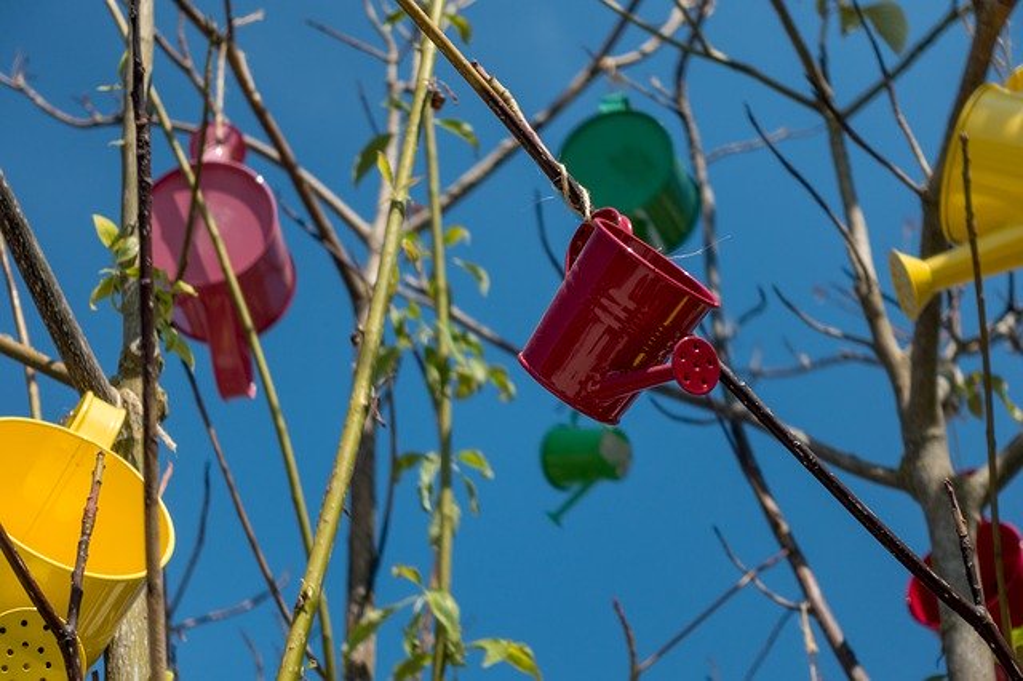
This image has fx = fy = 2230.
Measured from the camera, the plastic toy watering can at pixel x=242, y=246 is 1.25 m away.
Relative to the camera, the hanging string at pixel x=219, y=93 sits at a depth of 1.23 m.
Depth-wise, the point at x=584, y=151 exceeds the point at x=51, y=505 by 0.72 m.
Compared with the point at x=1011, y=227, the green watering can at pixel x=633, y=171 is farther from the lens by 0.50 m.
